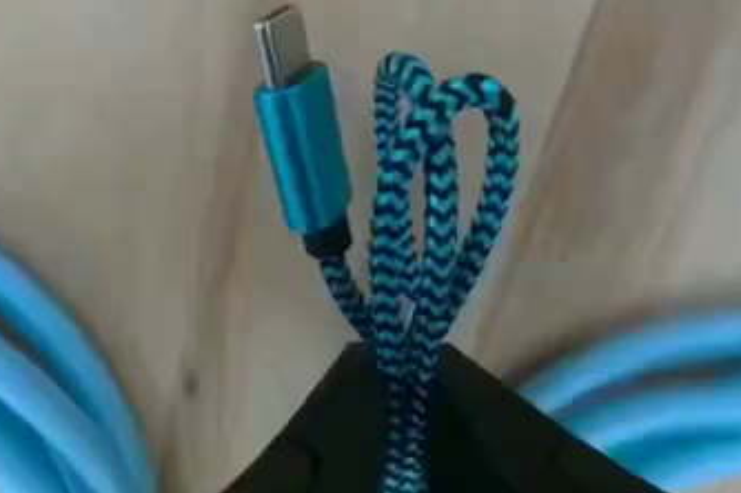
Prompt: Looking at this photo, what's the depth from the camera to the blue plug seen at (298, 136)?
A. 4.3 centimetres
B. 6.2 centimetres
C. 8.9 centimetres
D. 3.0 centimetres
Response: C. 8.9 centimetres

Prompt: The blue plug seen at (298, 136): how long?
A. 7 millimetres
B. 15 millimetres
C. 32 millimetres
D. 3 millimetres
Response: C. 32 millimetres

